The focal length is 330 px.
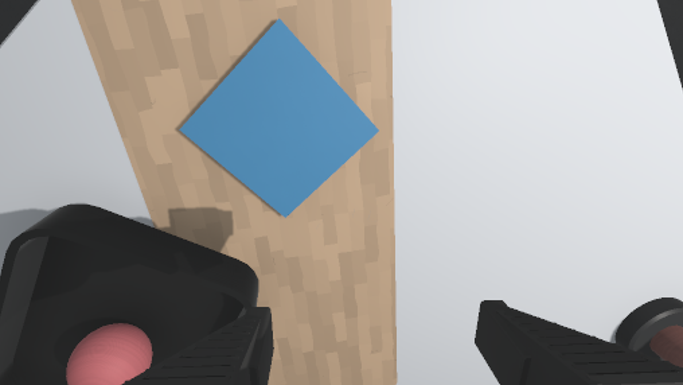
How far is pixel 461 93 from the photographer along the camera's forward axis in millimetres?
268

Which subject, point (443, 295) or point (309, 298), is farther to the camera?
point (443, 295)

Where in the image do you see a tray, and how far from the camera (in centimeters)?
[92,296], 29.1 centimeters

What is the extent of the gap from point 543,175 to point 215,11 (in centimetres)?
30.8

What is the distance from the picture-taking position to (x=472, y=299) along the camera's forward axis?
0.362 m

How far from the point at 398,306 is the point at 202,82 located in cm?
28.4

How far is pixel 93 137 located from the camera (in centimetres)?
24.1

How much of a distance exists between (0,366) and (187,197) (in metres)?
0.240

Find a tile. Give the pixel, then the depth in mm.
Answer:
[280, 121], 248 mm

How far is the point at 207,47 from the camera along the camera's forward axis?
0.749ft

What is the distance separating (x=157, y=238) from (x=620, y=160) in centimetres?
42.3

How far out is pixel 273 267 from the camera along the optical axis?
1.014 ft

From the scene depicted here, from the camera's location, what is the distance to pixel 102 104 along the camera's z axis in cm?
23.3

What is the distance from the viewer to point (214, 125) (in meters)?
0.242

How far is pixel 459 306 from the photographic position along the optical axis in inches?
14.29

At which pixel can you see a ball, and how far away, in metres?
(108,360), 0.260 metres

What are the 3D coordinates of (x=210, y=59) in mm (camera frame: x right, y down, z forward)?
(-95, -95, 231)

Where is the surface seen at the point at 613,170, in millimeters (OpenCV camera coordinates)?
(257, -21, 318)
